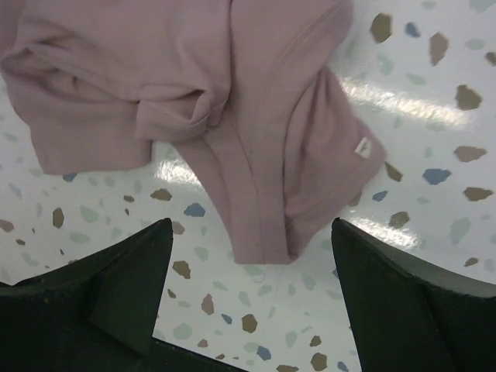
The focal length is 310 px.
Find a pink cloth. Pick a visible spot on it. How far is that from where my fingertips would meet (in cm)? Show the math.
Where the fingertips would meet: pixel (251, 227), depth ≈ 14.9 cm
Pink cloth: pixel (222, 79), depth ≈ 19.5 cm
Ahead = object depth - fingertip depth = 19.5 - 14.9 = 4.6 cm
Right of the fingertips ≈ -1.9 cm
Down from the fingertips ≈ -8.9 cm
Total distance = sqrt(ahead^2 + right^2 + down^2) = sqrt(4.6^2 + (-1.9)^2 + (-8.9)^2) = 10.2 cm
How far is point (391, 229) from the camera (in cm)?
23.6
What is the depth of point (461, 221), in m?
0.227
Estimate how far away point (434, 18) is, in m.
0.203
